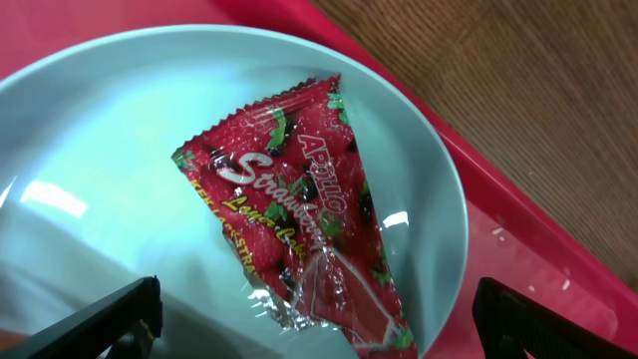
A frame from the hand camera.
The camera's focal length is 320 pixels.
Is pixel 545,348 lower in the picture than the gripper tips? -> Yes.
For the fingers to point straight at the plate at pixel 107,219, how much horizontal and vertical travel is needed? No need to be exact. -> In the wrist camera view, aligning the jaws with the plate at pixel 107,219 takes a move of 7cm to the left and 1cm up.
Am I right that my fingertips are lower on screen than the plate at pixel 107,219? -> Yes.
